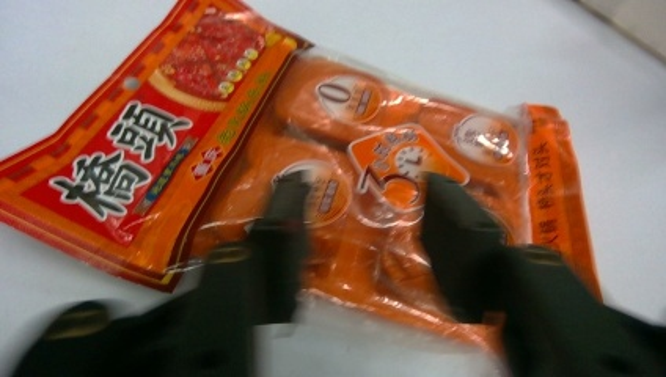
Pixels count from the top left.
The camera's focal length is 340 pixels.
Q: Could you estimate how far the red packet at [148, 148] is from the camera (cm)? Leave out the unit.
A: 16.7
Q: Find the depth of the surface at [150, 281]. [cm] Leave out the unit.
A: 13.5
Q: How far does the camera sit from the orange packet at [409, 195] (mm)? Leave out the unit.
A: 159
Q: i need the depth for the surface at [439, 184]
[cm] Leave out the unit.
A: 9.7
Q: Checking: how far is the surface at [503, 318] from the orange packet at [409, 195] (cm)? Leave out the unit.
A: 9.3
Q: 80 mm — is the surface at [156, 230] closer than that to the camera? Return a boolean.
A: false
